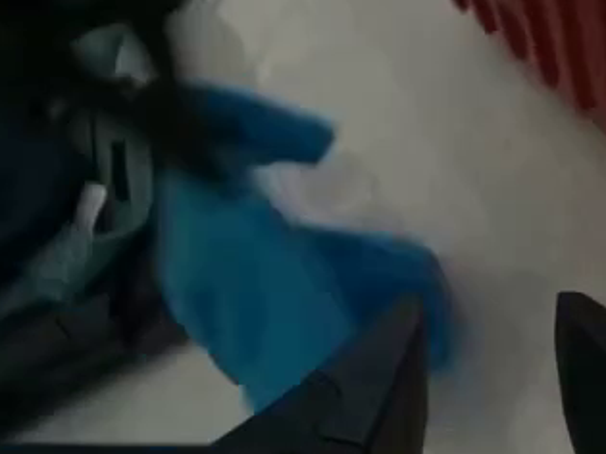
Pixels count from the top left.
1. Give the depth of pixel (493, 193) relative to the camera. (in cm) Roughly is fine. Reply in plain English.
It's roughly 42cm from the lens.
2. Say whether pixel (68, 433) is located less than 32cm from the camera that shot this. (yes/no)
No.
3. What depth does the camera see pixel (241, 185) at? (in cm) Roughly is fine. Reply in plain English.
23cm or so.
